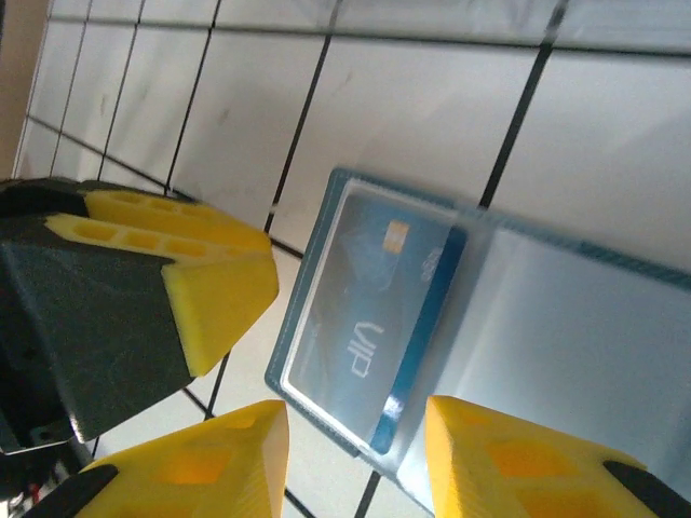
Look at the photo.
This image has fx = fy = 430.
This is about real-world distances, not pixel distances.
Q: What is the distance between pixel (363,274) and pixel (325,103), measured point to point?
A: 8.4 centimetres.
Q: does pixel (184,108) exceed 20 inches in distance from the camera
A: No.
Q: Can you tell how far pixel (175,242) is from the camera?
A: 12.2 centimetres.
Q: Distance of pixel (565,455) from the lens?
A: 6.5 centimetres.
